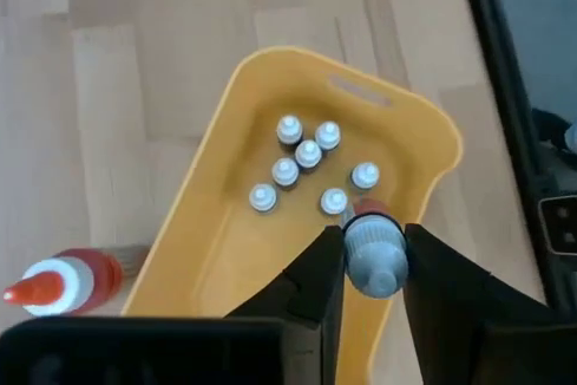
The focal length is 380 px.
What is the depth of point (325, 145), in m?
0.259
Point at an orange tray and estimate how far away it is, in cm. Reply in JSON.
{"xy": [221, 224], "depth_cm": 28.0}
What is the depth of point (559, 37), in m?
1.183
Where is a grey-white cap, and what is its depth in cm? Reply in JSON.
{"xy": [375, 253], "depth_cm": 9.1}
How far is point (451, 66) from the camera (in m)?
0.331
